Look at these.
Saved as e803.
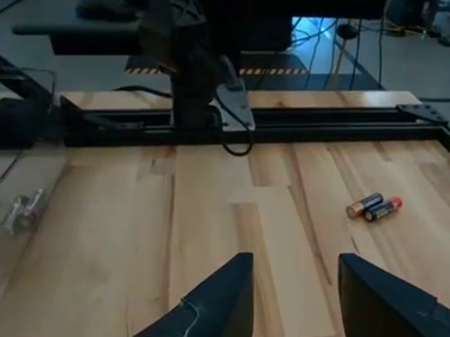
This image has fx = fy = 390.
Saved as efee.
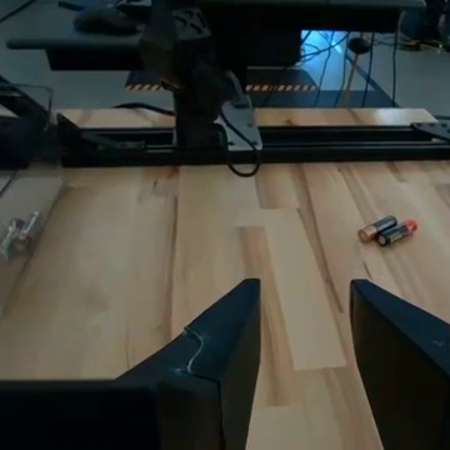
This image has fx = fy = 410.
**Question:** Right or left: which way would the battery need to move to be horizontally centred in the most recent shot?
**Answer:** Left

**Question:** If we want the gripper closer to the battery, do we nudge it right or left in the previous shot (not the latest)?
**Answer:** Right

